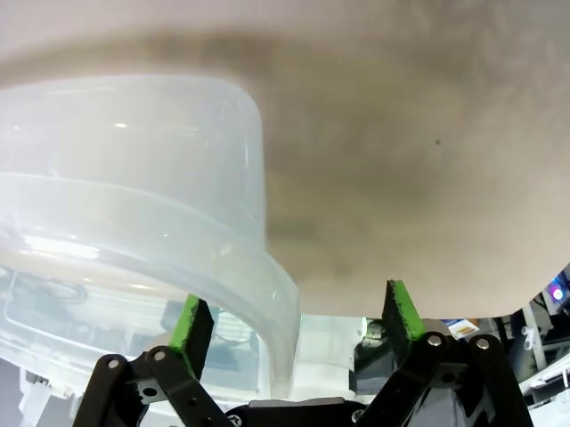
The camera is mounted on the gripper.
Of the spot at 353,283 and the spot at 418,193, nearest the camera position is the spot at 418,193.
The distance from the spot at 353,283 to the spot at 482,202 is 105 millimeters.
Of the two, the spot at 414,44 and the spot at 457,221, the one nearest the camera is the spot at 414,44.
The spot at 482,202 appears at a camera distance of 159 millimeters.
